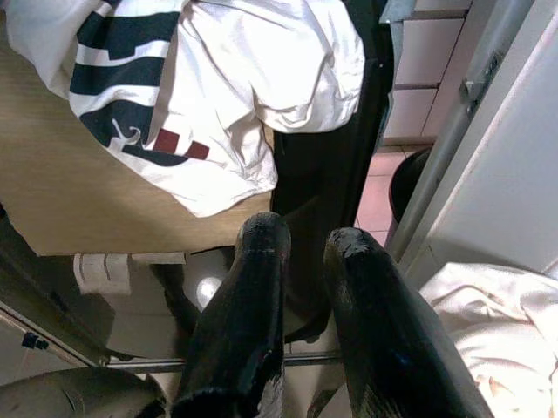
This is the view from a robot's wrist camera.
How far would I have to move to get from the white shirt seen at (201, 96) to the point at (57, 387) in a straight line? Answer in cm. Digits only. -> 33.7
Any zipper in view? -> No
